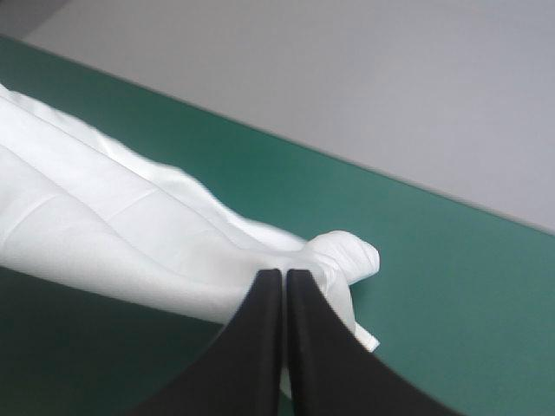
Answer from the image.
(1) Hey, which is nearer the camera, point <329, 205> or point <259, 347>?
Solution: Point <259, 347>.
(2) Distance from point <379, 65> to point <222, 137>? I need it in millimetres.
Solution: 253 millimeters.
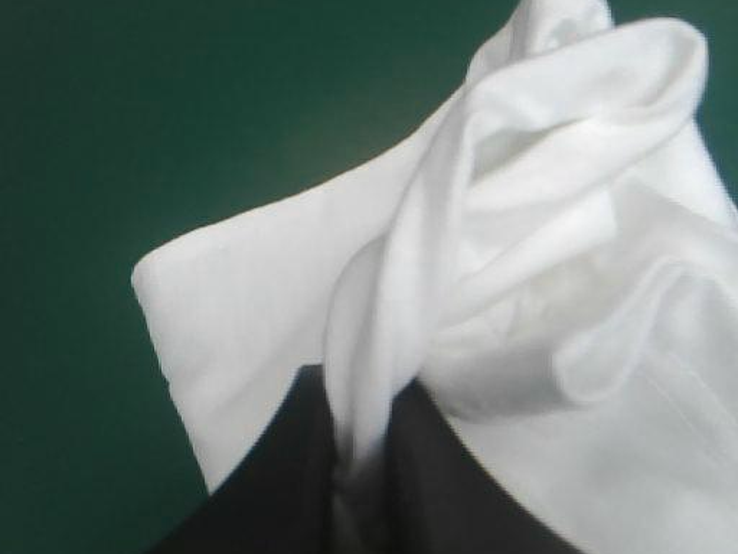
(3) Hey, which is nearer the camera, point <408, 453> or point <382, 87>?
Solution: Point <408, 453>.
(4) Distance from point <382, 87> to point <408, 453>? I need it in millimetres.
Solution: 150 millimeters.
